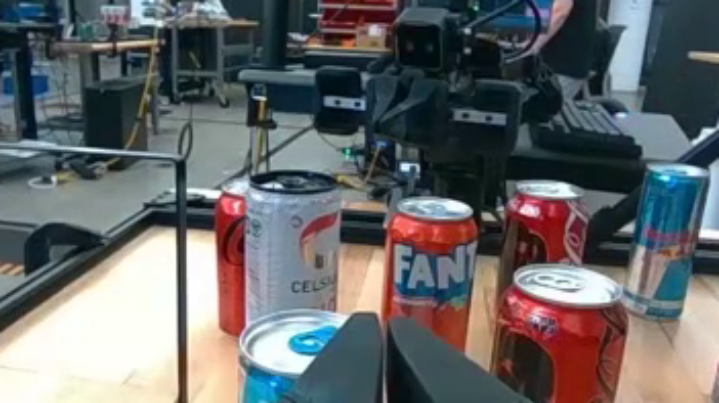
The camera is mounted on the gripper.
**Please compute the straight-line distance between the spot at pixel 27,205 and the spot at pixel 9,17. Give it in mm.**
1247 millimetres

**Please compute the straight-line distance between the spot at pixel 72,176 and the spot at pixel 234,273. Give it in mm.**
4007 millimetres

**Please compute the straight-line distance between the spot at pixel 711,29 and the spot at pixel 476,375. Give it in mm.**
5164 millimetres

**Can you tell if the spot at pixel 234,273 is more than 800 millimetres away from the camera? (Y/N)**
N

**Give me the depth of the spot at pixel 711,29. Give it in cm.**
455.0 centimetres

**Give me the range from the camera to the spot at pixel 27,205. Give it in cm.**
352.3 centimetres

